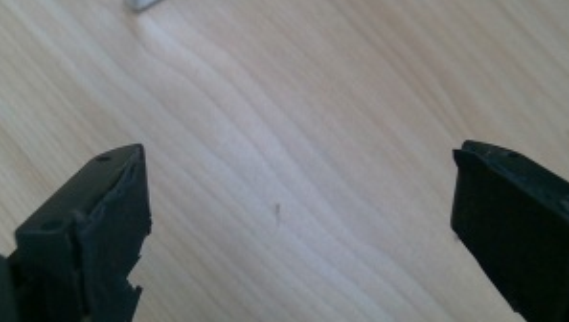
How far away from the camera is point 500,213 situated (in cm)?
8.1

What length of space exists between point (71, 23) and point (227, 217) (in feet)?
0.372

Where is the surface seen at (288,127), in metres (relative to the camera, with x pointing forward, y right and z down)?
(0.208, 0.002, -0.017)

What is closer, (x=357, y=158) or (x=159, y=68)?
(x=159, y=68)

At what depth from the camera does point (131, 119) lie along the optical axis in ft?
0.591

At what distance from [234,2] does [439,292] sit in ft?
0.595

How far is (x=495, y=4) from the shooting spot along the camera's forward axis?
29.7 centimetres

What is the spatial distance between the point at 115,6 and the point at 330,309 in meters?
0.173

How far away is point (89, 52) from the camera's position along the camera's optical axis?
7.17 inches

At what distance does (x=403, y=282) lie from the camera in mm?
206

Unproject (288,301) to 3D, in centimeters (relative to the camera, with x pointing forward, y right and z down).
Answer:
(18.3, 0.1, 6.0)

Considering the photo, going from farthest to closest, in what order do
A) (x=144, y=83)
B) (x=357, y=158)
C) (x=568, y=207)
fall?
(x=357, y=158) → (x=144, y=83) → (x=568, y=207)

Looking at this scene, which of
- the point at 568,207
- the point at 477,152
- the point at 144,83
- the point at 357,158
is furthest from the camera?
the point at 357,158

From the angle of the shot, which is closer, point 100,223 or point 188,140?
point 100,223

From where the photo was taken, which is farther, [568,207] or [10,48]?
[10,48]

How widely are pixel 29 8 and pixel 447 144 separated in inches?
8.84

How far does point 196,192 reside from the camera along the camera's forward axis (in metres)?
0.182

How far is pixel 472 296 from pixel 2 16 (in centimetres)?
25.8

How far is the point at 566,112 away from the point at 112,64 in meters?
0.289

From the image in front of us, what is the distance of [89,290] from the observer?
0.066m

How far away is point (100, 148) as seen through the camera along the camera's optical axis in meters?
0.172

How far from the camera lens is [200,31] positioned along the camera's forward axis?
205 millimetres

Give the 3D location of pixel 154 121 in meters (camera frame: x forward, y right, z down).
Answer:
(0.184, -0.059, -0.018)
